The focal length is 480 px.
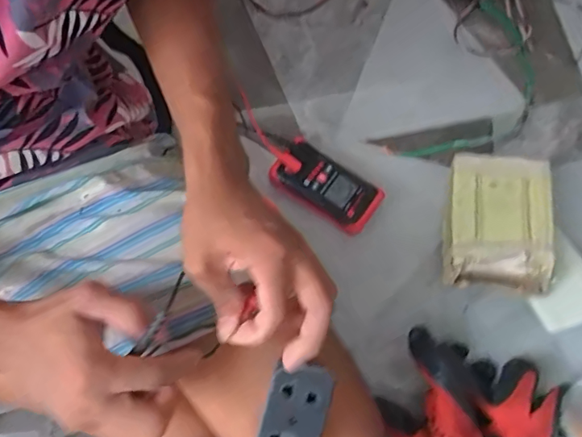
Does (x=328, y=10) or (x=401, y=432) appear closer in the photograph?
(x=401, y=432)

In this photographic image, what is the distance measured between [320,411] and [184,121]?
22.7 centimetres

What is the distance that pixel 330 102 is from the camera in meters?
0.613

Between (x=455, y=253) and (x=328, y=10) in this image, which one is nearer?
(x=455, y=253)

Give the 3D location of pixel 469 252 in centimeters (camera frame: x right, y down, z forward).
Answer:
(17.2, 3.6, 48.8)

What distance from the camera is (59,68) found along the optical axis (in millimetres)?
354

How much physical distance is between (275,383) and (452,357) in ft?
0.719

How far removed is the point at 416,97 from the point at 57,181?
448 mm

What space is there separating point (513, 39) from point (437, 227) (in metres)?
0.277

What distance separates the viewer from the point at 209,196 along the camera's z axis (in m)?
0.323

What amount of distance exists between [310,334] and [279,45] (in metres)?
0.433

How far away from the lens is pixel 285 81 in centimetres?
61.1

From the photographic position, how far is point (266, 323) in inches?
11.90

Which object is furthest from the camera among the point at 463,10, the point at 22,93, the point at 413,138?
the point at 463,10

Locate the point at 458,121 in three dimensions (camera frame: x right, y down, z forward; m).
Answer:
(0.197, -0.114, 0.612)

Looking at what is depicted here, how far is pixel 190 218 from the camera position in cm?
32.4

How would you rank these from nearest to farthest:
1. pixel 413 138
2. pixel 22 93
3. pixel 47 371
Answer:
pixel 47 371 < pixel 22 93 < pixel 413 138

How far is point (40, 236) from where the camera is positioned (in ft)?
1.231

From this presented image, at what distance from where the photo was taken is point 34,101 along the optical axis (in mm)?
371

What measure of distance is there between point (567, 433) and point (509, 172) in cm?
25.5

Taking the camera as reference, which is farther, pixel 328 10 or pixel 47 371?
pixel 328 10

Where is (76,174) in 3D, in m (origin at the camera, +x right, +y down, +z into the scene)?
(-0.177, -0.036, 0.381)

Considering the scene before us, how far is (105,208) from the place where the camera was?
0.391 meters
